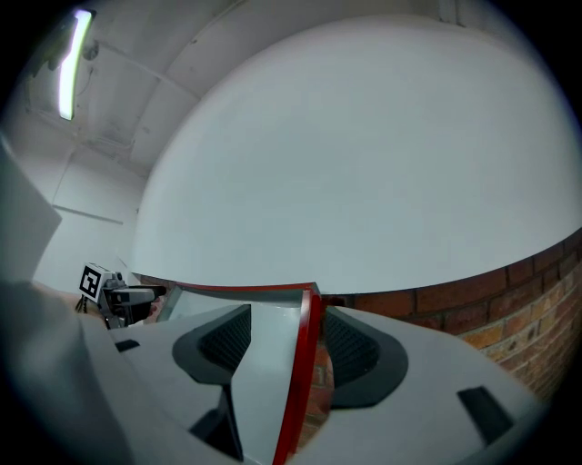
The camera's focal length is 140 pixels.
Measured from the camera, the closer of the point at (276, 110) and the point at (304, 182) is the point at (304, 182).
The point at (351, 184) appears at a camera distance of 0.147 m.
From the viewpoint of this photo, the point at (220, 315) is 0.081 m away.
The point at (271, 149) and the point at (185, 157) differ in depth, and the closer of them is the point at (271, 149).
